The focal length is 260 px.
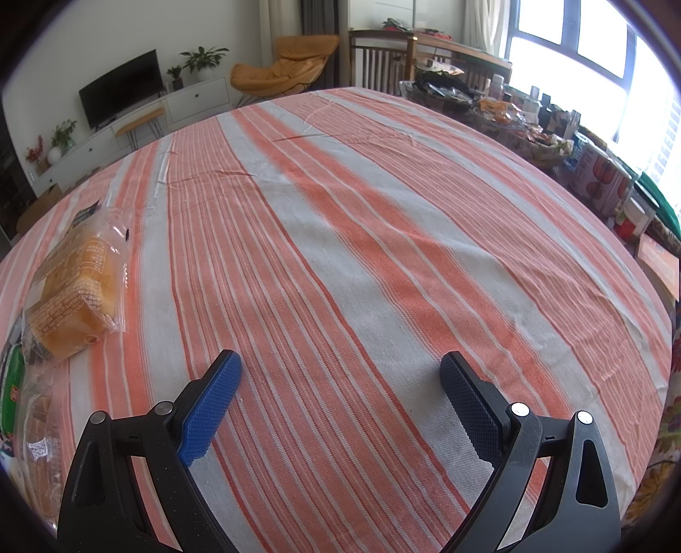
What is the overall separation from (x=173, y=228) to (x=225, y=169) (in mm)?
87

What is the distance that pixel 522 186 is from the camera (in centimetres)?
21.4

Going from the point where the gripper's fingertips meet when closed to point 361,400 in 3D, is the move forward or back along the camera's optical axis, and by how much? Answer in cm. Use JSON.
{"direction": "back", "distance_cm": 2.4}

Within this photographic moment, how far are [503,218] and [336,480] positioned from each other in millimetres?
212

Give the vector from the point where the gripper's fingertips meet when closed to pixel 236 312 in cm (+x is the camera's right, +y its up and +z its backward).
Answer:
(-5.4, 2.0, -0.3)

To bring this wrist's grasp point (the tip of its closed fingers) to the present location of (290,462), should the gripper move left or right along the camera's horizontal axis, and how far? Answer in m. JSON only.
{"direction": "left", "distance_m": 0.020}

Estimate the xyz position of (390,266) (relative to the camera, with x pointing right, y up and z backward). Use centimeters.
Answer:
(3.1, 0.9, -15.0)

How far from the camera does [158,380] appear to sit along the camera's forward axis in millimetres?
107

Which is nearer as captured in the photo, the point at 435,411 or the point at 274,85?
the point at 435,411

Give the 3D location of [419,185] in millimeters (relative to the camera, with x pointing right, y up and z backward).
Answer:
(69, 80, -202)

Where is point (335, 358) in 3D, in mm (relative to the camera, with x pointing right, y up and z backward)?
(-1, -36, -117)

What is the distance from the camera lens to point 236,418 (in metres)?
0.099

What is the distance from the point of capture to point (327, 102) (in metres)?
0.370

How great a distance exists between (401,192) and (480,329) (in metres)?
0.123

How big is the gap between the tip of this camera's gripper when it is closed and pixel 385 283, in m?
0.045

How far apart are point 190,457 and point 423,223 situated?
0.181 meters

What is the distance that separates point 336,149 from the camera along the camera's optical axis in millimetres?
244

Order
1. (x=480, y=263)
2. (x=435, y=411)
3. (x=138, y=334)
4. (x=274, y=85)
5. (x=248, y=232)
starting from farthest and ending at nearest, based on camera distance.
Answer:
(x=274, y=85) > (x=248, y=232) > (x=480, y=263) > (x=138, y=334) > (x=435, y=411)

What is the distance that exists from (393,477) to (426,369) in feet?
0.171

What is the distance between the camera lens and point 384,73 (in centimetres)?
144.2

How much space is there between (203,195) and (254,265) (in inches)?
4.36

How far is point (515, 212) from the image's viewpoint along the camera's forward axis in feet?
0.605

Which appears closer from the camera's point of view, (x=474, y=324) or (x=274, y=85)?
(x=474, y=324)

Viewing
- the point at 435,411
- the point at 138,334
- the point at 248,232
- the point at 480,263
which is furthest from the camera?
the point at 248,232

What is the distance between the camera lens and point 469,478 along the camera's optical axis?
0.256 ft

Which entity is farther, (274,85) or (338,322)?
(274,85)

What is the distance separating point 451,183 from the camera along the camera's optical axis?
0.677ft
